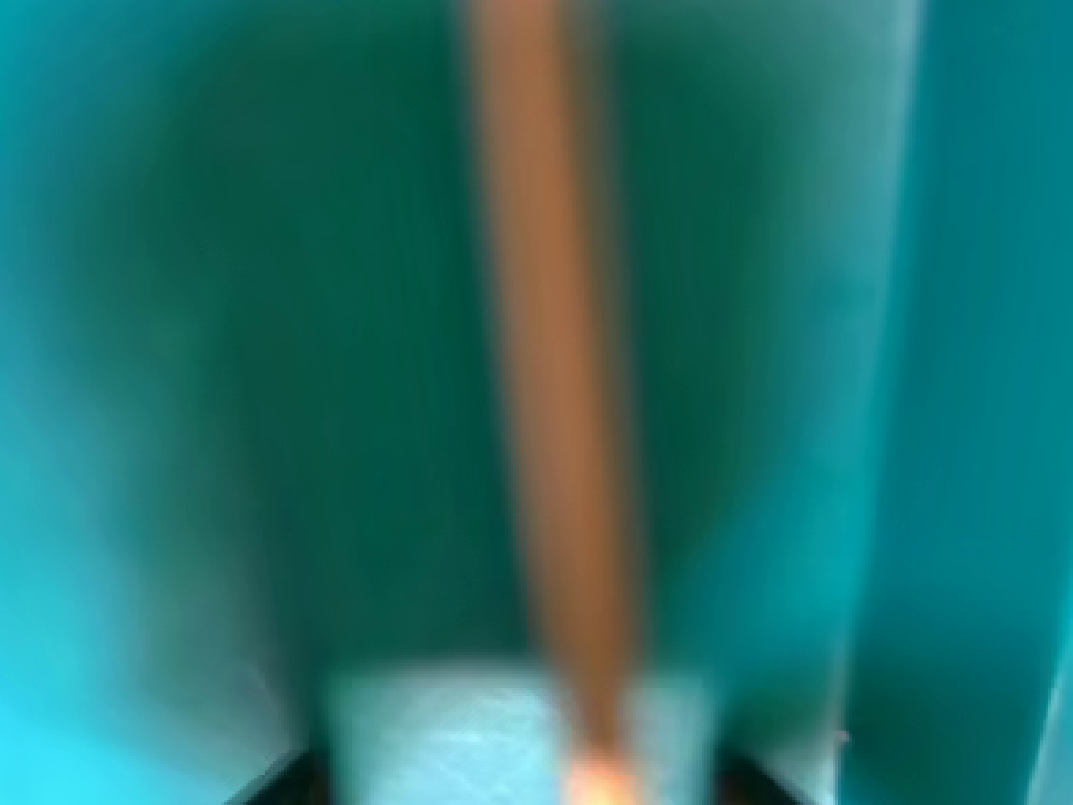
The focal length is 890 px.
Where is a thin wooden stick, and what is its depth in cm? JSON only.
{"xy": [561, 386], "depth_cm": 7.9}
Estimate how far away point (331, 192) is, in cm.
7.3
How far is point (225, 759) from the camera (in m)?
0.094
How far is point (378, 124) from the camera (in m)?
0.071
